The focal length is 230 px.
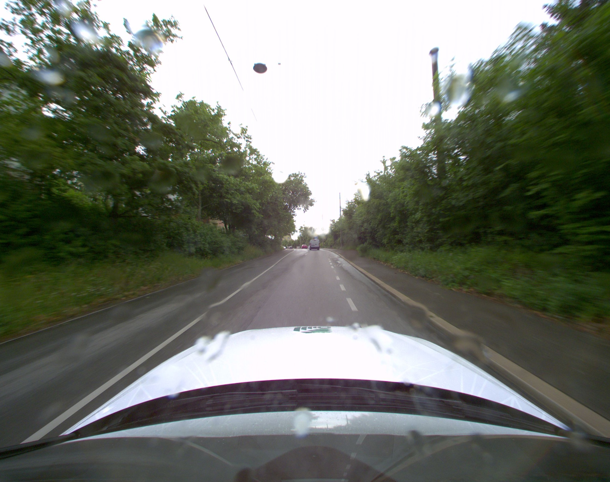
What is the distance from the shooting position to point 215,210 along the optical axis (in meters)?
22.9

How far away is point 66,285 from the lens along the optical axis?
6.44 m

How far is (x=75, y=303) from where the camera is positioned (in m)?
5.94

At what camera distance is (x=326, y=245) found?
64789 mm

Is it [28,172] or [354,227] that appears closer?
[28,172]

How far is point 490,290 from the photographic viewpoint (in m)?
5.29

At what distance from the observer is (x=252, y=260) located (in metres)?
22.8

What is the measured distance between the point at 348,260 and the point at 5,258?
15.1 metres

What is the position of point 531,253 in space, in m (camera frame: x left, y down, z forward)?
(-5.35, 0.32, 5.48)

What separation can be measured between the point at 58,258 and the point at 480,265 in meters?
12.4

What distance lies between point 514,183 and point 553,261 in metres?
2.05

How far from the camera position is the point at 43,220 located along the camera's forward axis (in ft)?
22.6

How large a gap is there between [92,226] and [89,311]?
14.0ft

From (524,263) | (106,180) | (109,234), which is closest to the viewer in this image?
(524,263)

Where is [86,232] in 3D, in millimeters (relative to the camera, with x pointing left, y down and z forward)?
(7838, -262, 8025)

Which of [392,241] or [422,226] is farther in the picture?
[392,241]

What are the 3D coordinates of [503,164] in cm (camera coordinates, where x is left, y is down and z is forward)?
(-418, -160, 492)

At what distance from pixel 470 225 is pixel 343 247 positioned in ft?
94.8

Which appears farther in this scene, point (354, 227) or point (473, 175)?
point (354, 227)

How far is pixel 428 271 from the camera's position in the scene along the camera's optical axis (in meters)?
7.90

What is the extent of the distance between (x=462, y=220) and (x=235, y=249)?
17358 mm

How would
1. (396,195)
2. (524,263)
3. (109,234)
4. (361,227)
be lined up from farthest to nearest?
(361,227) → (396,195) → (109,234) → (524,263)

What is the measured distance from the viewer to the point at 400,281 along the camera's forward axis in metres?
7.63
